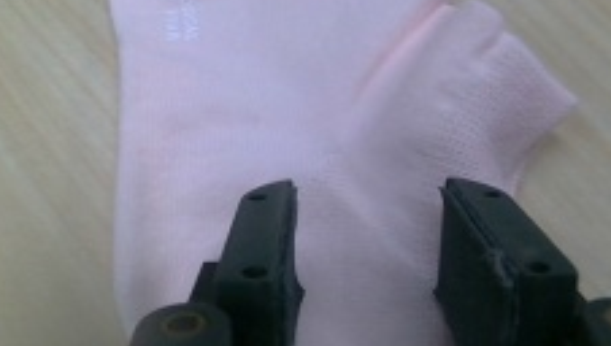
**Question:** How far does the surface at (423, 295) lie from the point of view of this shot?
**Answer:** ~3.8 inches.

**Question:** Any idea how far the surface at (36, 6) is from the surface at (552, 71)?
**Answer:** ~4.8 inches.

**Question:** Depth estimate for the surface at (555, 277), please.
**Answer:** ~2.7 inches.

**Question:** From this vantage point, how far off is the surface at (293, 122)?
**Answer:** ~4.7 inches.

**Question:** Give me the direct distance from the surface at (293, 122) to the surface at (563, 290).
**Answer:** ~2.5 inches.

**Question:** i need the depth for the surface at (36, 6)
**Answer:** ~5.5 inches.

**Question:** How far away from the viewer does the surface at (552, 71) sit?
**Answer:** ~5.3 inches.

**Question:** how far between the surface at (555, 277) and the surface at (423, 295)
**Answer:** ~1.2 inches.

